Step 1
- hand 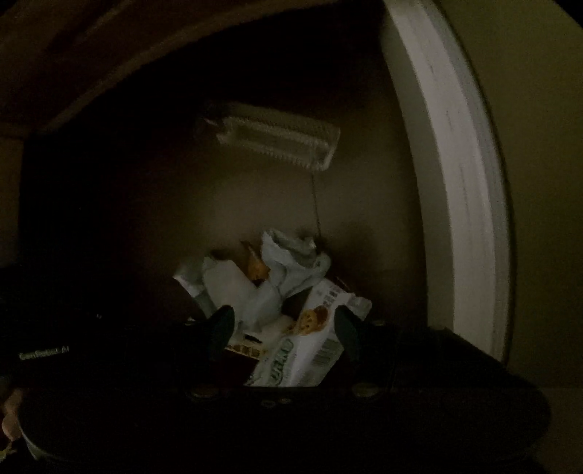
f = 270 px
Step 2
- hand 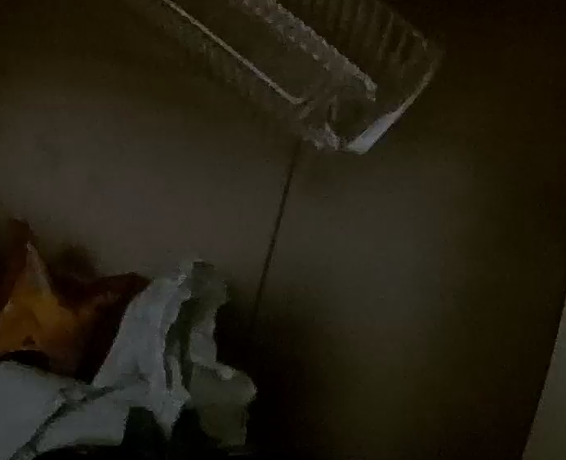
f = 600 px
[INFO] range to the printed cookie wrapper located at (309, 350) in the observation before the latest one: 25.7 cm
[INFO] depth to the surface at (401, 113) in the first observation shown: 25.9 cm
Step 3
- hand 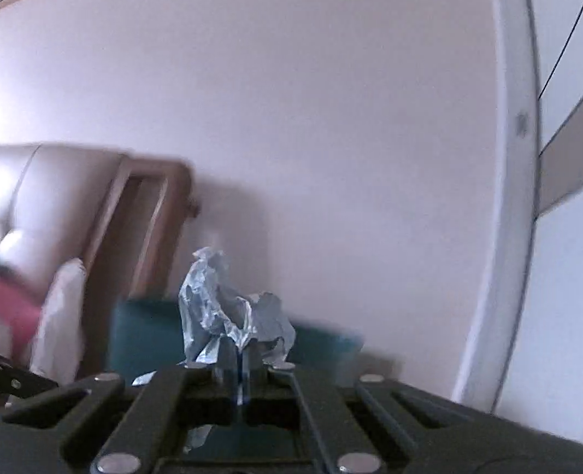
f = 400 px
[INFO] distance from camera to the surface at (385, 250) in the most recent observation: 63.8 cm
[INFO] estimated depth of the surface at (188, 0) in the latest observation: 80.6 cm
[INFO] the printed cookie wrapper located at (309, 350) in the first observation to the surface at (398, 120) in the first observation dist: 26.7 cm
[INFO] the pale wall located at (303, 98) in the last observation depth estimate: 70.6 cm
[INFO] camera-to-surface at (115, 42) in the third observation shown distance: 85.2 cm
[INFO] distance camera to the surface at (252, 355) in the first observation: 30.8 cm
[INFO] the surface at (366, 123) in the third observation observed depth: 67.0 cm
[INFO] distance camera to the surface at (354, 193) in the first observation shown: 27.9 cm
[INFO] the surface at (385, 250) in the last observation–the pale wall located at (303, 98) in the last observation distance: 30.7 cm
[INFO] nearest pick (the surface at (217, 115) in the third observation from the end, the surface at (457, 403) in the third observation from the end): The surface at (457, 403) in the third observation from the end
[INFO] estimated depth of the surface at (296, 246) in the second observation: 21.3 cm
